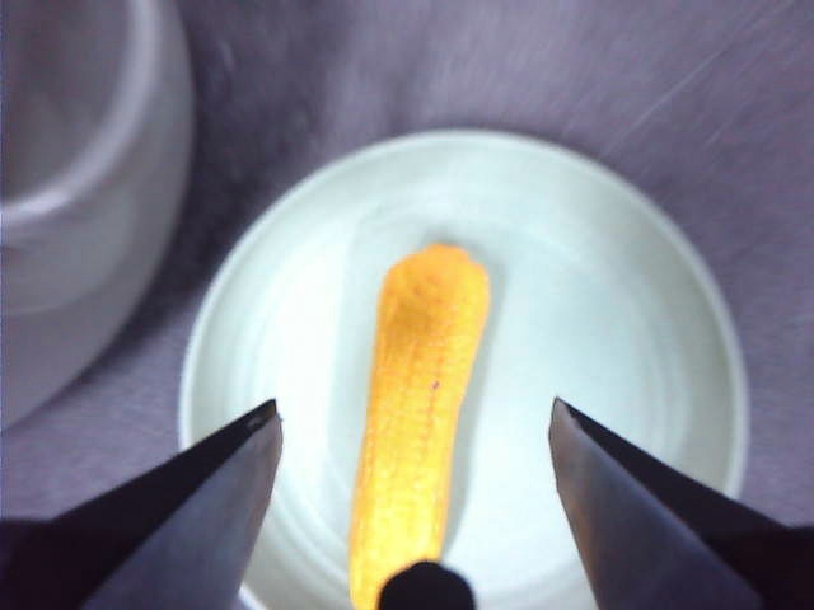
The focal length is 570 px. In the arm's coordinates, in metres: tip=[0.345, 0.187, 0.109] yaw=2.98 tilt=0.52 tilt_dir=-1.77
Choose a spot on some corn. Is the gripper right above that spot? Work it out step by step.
Corn: pixel (420, 407)
Going straight down, the gripper lands at: (410, 406)
Error right in the image ≈ 0.003 m
Error up in the image ≈ 0.000 m
Image right, in the arm's axes = (cos(yaw), sin(yaw)) = (cos(2.98), sin(2.98)) = (-0.987, 0.161)
Image up, in the arm's axes = (-sin(yaw), cos(yaw)) = (-0.161, -0.987)
Move = error right · image right + error up · image up = 0.003 · (-0.987, 0.161) + 0.000 · (-0.161, -0.987) = (-0.003, 0.000) m
New position = tip + move = (0.345, 0.187) + (-0.003, 0.000) = (0.342, 0.187) m
Length of the move = √((-0.003)² + 0.000²) = 0.003 m
Lined up (within 0.02 m)? 0.003 < 0.02, so yes
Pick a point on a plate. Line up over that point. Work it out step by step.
Plate: pixel (611, 281)
Going straight down, the gripper lands at: (410, 406)
Error right in the image ≈ 0.079 m
Error up in the image ≈ 0.050 m
Image right, in the arm's axes = (cos(yaw), sin(yaw)) = (cos(2.98), sin(2.98)) = (-0.987, 0.161)
Image up, in the arm's axes = (-sin(yaw), cos(yaw)) = (-0.161, -0.987)
Move = error right · image right + error up · image up = 0.079 · (-0.987, 0.161) + 0.050 · (-0.161, -0.987) = (-0.086, -0.037) m
New position = tip + move = (0.345, 0.187) + (-0.086, -0.037) = (0.259, 0.150) m
Length of the move = √((-0.086)² + (-0.037)²) = 0.094 m
Lined up to begin with (within 0.02 m)? 0.094 ≥ 0.02, so no
